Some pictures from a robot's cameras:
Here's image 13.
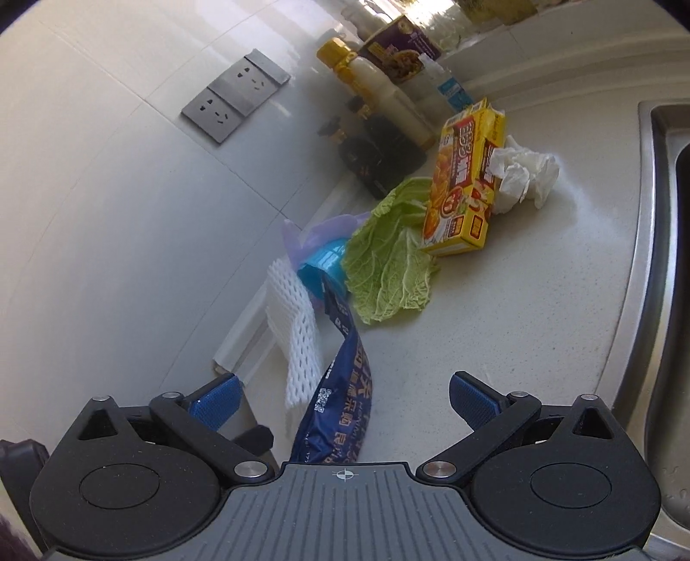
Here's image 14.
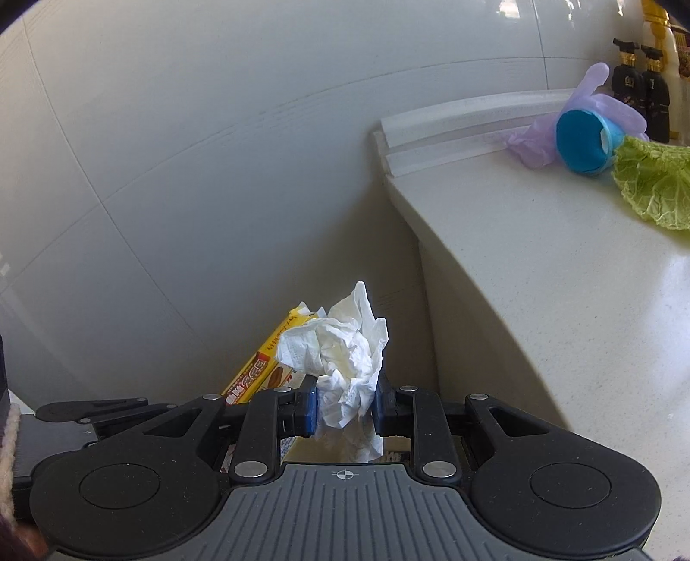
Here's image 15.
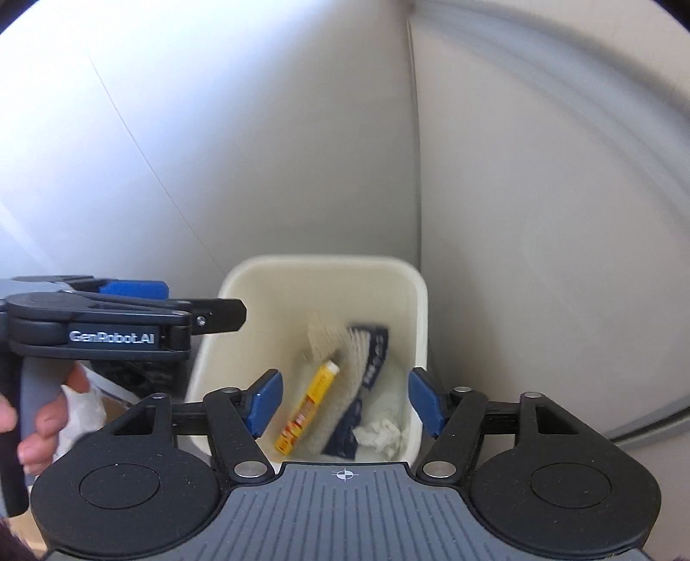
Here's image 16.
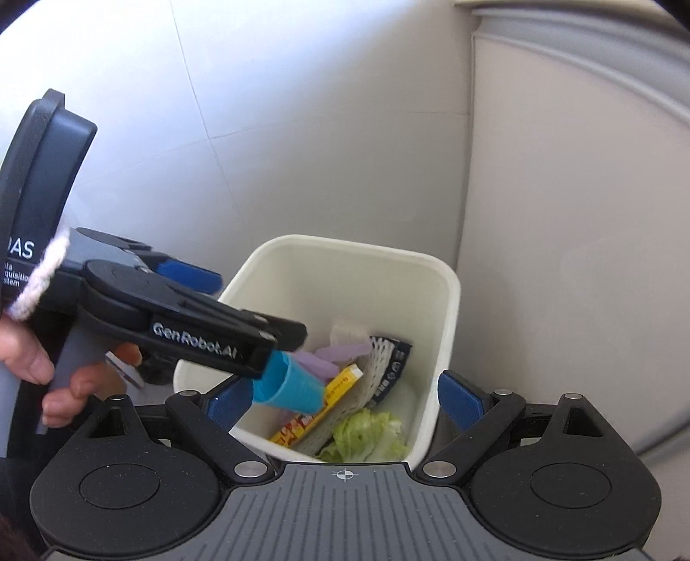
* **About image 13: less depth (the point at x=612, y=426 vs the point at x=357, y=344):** the point at x=612, y=426
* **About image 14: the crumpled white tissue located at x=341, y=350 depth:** 118 mm
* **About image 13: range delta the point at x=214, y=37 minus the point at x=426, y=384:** 141 mm
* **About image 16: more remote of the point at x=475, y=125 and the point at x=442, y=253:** the point at x=442, y=253
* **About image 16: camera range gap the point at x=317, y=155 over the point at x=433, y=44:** 117 mm
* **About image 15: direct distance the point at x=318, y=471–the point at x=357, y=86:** 340 mm
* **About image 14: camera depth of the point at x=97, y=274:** 355 mm
